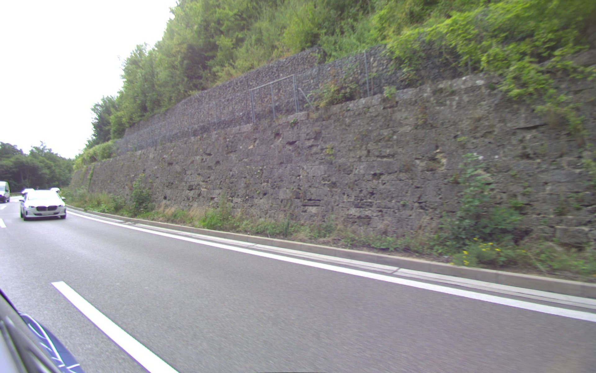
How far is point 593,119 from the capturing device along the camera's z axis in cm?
528

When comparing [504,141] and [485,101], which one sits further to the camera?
[485,101]

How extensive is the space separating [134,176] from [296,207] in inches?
545

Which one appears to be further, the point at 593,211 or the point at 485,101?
the point at 485,101

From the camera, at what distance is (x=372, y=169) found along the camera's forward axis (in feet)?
25.7

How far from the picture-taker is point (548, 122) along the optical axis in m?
5.71

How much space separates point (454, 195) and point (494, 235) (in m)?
1.07

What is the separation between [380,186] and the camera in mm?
7533

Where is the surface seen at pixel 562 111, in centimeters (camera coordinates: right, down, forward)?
(485, -129, 559)

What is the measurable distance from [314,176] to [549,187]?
5282 mm

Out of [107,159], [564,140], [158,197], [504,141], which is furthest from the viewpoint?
[107,159]

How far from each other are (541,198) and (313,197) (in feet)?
16.6

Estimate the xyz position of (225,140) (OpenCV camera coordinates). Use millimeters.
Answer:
(-2760, -1750, 12590)

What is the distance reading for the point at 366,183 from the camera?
308 inches

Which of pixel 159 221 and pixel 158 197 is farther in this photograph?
pixel 158 197

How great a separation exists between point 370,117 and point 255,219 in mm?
4743

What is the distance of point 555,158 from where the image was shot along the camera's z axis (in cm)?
546

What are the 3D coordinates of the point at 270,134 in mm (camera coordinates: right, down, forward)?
(-812, -1732, 10808)

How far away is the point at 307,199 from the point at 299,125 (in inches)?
97.2

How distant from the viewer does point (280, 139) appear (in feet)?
34.4

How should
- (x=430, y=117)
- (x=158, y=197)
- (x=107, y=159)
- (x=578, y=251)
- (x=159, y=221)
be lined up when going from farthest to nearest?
(x=107, y=159)
(x=158, y=197)
(x=159, y=221)
(x=430, y=117)
(x=578, y=251)

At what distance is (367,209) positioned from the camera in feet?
24.9

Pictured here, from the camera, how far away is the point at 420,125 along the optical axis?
729 centimetres
